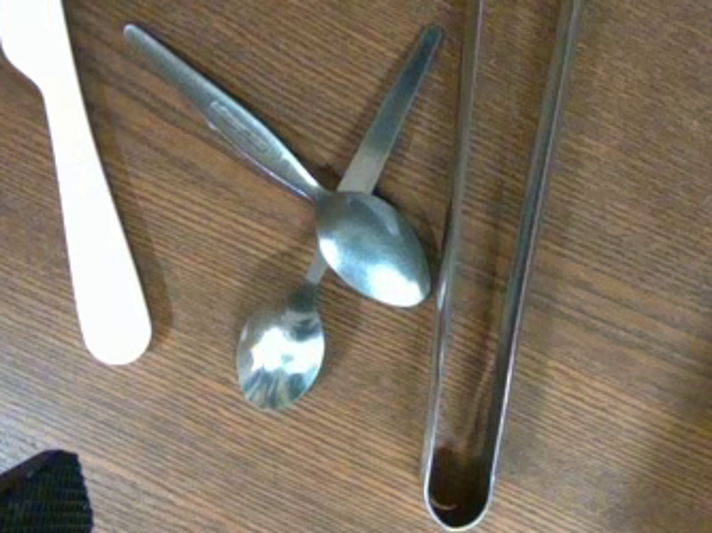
Before approaching the slim metal utensil handle at x=457, y=514, how far must I move horizontally and vertically to be lined up?
1.3cm right, 11.1cm down

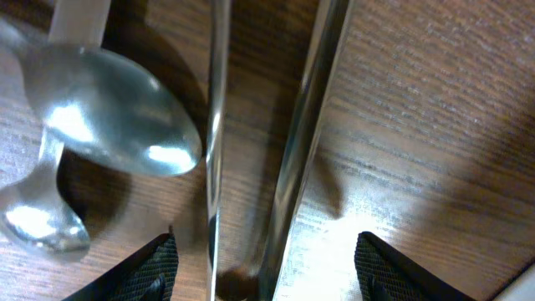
Before approaching the slim metal utensil handle at x=216, y=80, how far must I move horizontally and vertically to be lined up?
1.4cm left, 5.6cm up

